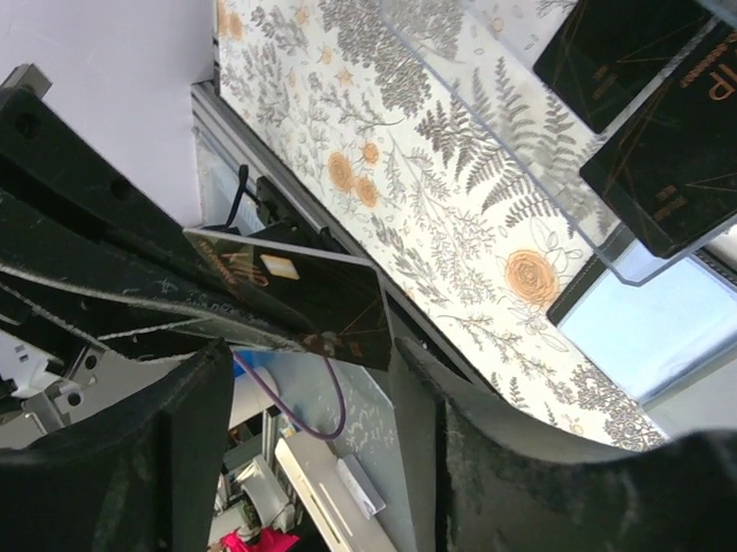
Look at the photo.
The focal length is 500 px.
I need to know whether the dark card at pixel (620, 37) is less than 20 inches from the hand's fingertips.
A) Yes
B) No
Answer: A
